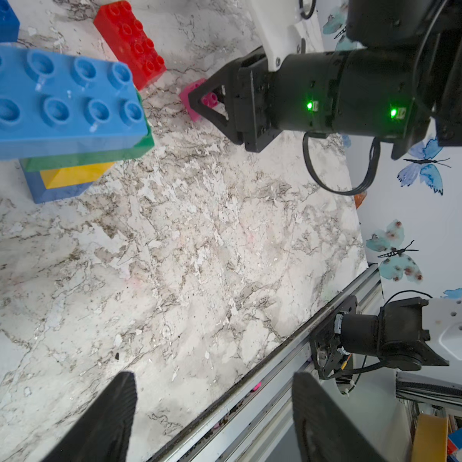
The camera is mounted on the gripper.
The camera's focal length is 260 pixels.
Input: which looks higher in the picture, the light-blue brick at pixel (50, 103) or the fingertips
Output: the light-blue brick at pixel (50, 103)
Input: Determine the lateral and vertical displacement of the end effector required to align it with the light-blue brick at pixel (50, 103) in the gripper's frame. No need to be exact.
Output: 6 cm left, then 9 cm up
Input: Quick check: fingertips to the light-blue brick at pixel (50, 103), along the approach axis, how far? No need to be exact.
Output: 4 cm
